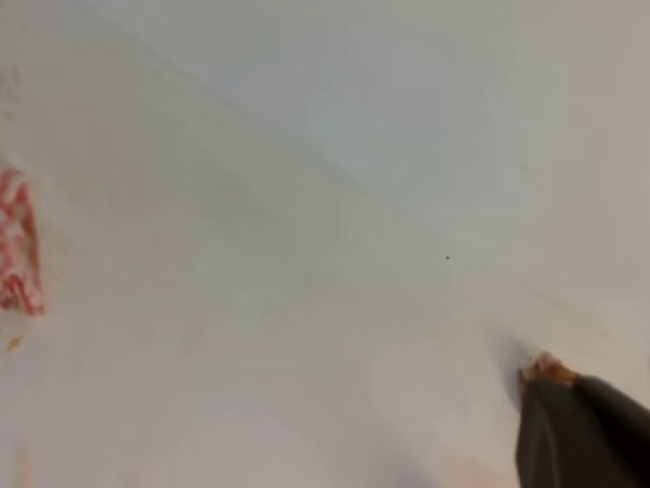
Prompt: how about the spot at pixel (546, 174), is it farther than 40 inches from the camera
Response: no

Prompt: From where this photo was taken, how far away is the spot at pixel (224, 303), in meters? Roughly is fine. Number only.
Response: 0.45

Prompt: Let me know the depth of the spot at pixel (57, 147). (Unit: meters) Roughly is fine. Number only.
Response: 0.44

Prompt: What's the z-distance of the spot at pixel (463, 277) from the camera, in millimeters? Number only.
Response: 626

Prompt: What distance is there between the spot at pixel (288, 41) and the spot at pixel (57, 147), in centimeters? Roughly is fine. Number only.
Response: 21

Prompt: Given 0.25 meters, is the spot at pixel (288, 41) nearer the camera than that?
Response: no

